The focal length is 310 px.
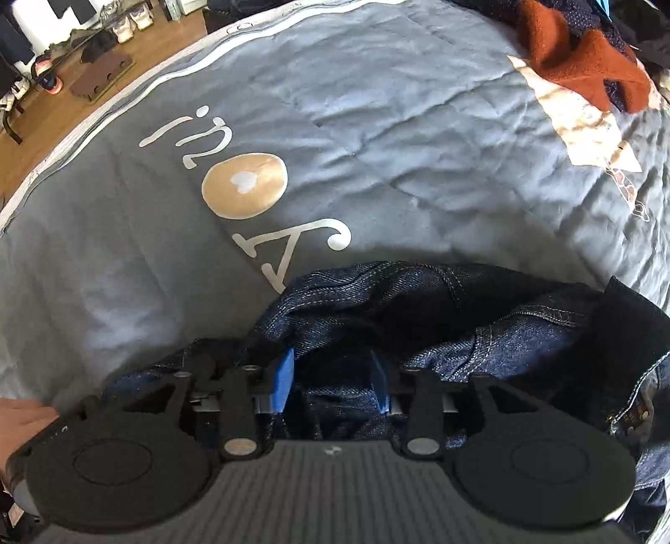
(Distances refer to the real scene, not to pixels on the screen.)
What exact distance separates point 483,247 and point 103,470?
22.7 cm

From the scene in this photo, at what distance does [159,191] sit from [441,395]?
231 mm

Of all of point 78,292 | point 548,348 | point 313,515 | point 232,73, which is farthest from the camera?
point 232,73

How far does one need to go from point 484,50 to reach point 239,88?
0.930 feet

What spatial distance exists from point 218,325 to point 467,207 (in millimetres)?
189

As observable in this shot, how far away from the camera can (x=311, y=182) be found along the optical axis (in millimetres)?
208

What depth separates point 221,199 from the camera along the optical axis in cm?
20.4

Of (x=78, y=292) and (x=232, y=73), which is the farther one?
(x=232, y=73)

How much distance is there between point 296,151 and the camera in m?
0.214

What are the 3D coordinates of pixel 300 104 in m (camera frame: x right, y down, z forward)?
(-0.026, -0.147, 0.227)

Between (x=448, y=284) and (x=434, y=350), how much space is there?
0.047 meters

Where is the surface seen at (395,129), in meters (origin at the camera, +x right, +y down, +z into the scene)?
(0.050, -0.121, 0.222)

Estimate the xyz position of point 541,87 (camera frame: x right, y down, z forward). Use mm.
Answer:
(246, -230, 250)

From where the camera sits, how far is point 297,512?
0.041m

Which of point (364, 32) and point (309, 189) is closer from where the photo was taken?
point (309, 189)

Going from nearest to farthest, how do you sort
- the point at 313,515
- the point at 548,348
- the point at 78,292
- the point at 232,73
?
the point at 313,515, the point at 548,348, the point at 78,292, the point at 232,73

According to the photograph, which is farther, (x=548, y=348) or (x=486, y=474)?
(x=548, y=348)

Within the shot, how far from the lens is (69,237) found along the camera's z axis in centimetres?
20.0

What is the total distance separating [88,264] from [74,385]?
0.098m

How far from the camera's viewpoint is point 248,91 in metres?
0.232

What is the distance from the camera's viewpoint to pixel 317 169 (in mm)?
210

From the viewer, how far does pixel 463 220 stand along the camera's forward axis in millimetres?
204

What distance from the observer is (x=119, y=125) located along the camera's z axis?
0.752ft
